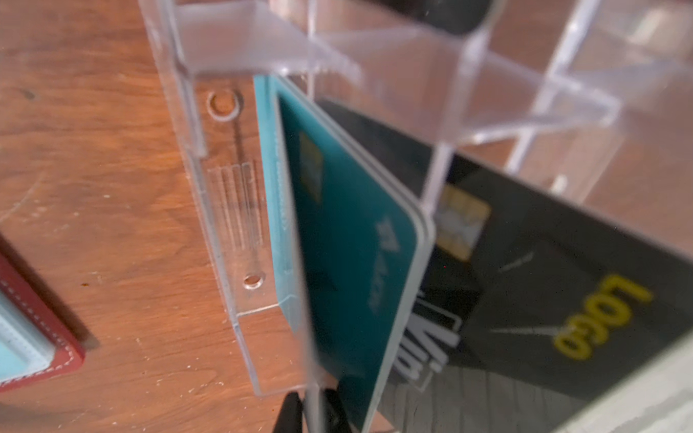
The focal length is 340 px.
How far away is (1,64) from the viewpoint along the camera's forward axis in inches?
2.24

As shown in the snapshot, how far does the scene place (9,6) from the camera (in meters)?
0.053

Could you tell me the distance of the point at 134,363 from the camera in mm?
127

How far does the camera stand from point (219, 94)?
75mm

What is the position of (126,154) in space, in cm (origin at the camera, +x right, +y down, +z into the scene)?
(-5.2, -1.4, 7.6)

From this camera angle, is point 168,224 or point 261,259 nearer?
point 168,224

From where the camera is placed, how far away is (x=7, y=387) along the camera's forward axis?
0.335 feet

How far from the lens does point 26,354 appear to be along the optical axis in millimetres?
90

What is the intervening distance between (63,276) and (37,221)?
20 millimetres

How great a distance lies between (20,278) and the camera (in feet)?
0.278

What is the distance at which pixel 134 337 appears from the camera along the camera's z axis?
11.8cm

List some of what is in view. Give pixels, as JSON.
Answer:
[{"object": "clear acrylic stand", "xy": [213, 181]}]

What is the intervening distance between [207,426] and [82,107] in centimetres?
17.9

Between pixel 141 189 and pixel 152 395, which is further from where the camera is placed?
pixel 152 395

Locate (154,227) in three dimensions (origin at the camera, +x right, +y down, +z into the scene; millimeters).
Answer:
(-54, 3, 92)

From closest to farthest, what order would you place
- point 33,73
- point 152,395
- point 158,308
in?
1. point 33,73
2. point 158,308
3. point 152,395

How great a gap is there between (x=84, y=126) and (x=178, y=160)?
20 mm

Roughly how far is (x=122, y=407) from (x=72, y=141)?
0.126 metres
